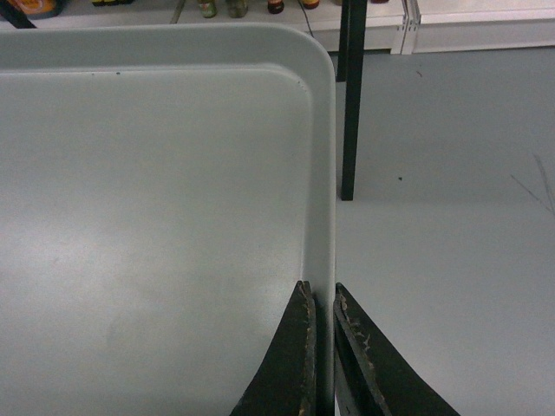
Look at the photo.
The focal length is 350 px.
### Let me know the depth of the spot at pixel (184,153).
The spot at pixel (184,153) sits about 13.3 cm away.

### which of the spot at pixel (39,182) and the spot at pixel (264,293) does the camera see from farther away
The spot at pixel (39,182) is deeper.

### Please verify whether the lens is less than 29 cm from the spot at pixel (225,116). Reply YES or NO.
YES

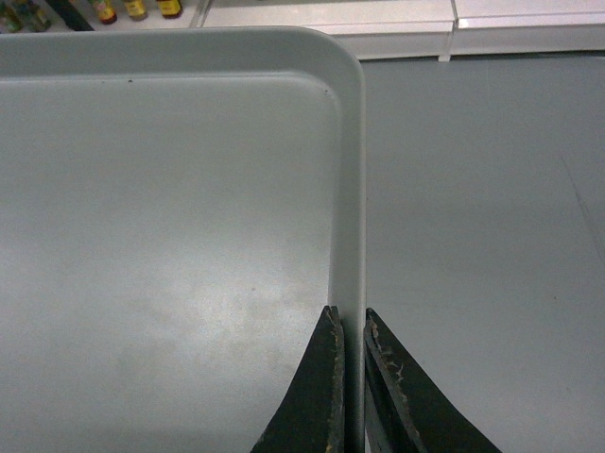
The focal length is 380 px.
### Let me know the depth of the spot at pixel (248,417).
The spot at pixel (248,417) sits about 9.5 cm away.

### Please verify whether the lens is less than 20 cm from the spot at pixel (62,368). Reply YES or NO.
YES

